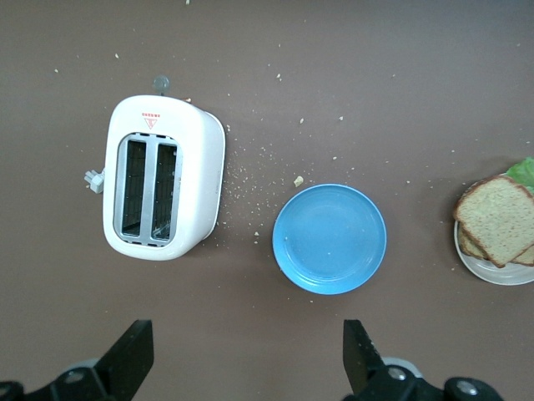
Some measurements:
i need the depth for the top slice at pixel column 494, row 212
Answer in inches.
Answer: ~20.2 in
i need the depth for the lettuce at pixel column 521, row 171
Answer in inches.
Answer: ~20.4 in
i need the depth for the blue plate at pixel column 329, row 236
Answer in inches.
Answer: ~23.0 in
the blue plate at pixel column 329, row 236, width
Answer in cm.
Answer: ~19.7 cm
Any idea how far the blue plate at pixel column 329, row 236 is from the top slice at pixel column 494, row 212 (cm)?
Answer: ~26.6 cm
